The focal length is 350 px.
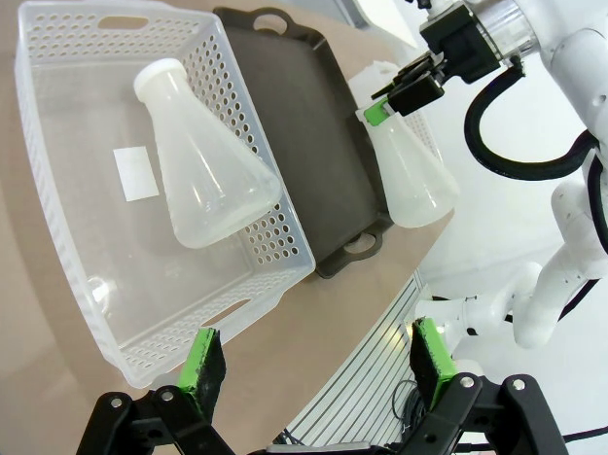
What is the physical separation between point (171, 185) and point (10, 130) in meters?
0.155

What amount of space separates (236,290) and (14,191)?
0.754 ft

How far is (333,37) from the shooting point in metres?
0.694

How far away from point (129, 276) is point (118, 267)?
0.51 inches

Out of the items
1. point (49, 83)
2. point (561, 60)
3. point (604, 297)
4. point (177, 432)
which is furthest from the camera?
point (604, 297)

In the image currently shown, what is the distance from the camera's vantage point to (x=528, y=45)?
0.956ft

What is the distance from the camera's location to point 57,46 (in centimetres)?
22.2

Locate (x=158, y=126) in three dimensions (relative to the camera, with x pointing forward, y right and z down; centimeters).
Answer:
(28.4, -12.8, -8.9)

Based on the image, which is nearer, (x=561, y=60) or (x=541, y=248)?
(x=561, y=60)

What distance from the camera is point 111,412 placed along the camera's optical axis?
7.9 cm

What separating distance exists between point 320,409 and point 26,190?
0.592 metres

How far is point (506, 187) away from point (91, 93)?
161.3cm

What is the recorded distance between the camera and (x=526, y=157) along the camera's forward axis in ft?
4.357

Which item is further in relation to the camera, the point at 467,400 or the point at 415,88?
the point at 415,88

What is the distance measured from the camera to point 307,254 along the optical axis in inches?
13.35

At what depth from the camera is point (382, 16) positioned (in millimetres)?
1079

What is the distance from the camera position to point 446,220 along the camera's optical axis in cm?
97.8

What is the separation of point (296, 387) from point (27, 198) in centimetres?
34.7

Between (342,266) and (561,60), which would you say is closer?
(561,60)

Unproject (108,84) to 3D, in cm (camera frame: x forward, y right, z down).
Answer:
(28.9, -19.1, -14.1)

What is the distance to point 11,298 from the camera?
19.0 centimetres

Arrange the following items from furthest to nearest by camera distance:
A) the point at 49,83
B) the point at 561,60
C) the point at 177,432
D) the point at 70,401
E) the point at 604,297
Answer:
the point at 604,297 > the point at 561,60 > the point at 49,83 > the point at 70,401 > the point at 177,432

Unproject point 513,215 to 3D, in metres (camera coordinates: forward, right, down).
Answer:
(1.453, 0.981, -0.059)
